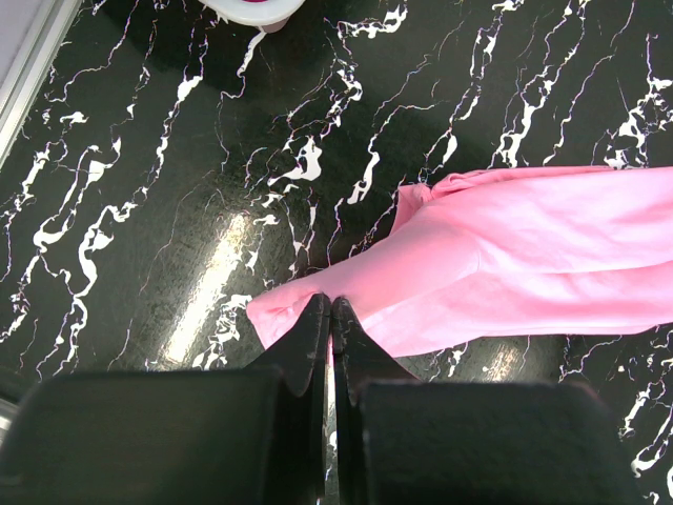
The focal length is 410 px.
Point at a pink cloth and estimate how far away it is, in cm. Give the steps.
Position in the image: (559, 249)
Opposite edges: (453, 174), (469, 339)
Size in pixels = √((469 - 453)² + (339 - 174)²) = 166 px
Real size ≈ 14.5 cm
Distance = focal length × real size / size in pixels = 410 × 14.5 / 166 = 35.8 cm
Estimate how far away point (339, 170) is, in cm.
37.1
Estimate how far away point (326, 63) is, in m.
0.365
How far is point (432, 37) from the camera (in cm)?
36.8
